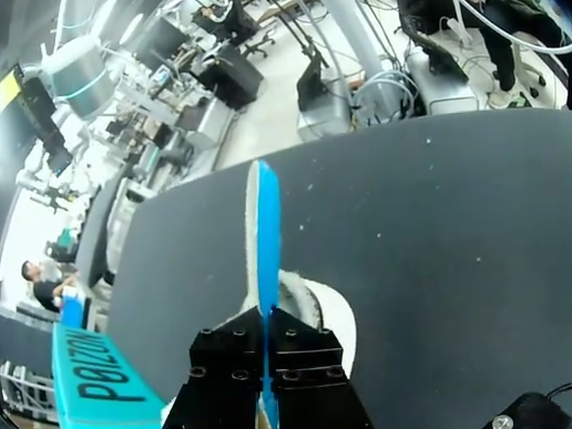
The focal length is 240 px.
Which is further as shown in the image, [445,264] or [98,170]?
[98,170]

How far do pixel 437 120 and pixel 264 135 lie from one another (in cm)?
155.3

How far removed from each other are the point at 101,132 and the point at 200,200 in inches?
140.69

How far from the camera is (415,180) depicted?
0.570 ft

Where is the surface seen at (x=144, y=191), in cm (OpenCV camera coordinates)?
(-78.4, -14.0, 113.7)

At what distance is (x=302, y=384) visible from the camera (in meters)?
0.063

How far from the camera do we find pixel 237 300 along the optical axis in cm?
22.7

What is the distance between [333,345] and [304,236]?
0.462 feet

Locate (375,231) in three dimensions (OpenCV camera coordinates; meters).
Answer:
(0.072, 0.013, 0.178)

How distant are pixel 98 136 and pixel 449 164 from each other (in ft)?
12.432

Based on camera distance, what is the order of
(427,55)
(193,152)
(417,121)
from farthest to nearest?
(193,152) → (427,55) → (417,121)

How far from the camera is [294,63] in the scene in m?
1.928

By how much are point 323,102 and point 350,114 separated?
131 millimetres

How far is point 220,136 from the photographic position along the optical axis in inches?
72.43

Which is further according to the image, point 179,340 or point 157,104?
point 157,104

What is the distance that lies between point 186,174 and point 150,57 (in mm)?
1197

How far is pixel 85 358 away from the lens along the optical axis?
23.4cm

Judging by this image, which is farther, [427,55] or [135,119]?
[135,119]

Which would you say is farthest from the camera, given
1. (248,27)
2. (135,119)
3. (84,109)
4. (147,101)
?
(135,119)

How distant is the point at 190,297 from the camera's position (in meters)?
0.273

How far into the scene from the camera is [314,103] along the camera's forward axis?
96.1cm

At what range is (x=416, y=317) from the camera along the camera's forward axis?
133mm

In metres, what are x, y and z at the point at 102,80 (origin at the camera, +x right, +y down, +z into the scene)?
(-0.325, -0.255, 0.275)
